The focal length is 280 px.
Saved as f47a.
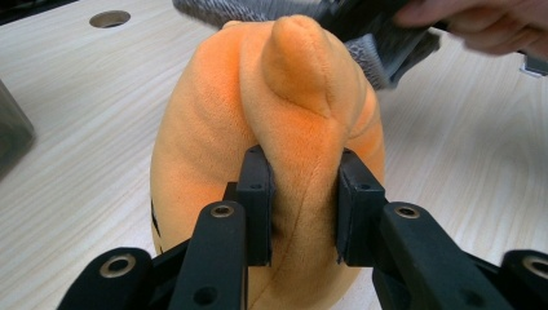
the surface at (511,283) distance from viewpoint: 2 inches
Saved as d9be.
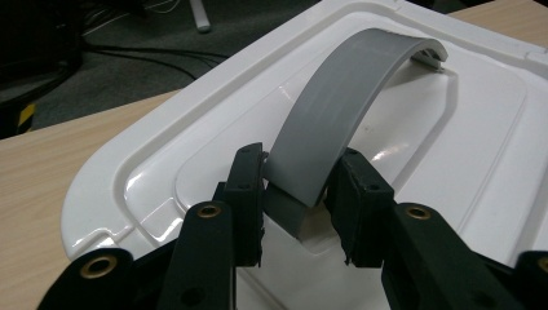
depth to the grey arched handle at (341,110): 4 inches
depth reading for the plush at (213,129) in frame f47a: 4 inches
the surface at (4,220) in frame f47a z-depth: 7 inches
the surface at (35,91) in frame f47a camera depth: 10 inches
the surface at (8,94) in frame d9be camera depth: 50 inches
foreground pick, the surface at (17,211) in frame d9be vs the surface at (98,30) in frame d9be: the surface at (17,211) in frame d9be
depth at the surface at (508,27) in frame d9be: 16 inches
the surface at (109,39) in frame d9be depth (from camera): 60 inches
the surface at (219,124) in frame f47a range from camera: 4 inches
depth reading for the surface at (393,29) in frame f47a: 7 inches
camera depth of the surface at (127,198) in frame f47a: 8 inches
